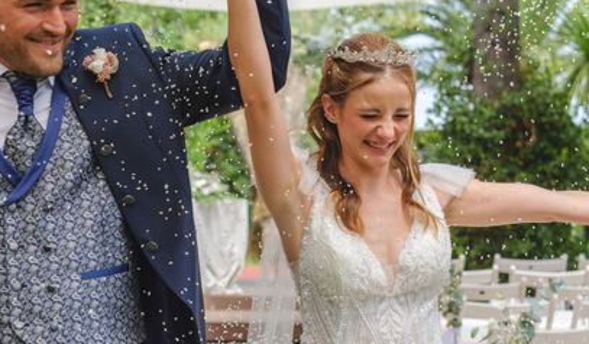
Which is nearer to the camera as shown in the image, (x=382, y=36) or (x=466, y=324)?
(x=382, y=36)

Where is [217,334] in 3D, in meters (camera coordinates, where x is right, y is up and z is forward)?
(-0.55, -1.17, 11.48)

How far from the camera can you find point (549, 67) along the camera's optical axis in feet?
53.3

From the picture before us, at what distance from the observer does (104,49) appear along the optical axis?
10.4ft

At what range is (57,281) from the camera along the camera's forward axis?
9.81 feet

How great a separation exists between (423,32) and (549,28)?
188 cm

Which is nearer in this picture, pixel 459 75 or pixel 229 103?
pixel 229 103

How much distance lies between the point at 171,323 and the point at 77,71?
0.53m

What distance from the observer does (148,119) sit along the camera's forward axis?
10.3 feet

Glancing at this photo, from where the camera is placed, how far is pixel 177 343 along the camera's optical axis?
3130mm

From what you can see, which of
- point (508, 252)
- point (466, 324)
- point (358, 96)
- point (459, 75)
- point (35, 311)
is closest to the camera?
point (35, 311)

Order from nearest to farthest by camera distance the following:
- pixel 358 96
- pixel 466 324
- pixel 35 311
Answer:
pixel 35 311
pixel 358 96
pixel 466 324

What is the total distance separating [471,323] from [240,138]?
7134mm

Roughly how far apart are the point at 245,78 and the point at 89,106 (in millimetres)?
335

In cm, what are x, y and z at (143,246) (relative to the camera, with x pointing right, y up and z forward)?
(-29, -14, 302)

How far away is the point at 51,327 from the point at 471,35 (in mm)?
14292

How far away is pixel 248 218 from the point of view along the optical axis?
51.9 ft

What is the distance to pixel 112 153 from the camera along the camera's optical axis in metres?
3.06

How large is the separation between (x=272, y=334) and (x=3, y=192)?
1287 millimetres

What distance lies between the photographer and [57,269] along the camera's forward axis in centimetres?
300

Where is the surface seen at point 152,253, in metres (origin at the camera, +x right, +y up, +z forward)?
(-0.27, -0.16, 3.02)

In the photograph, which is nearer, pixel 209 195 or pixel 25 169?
pixel 25 169

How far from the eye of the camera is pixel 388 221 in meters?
3.90
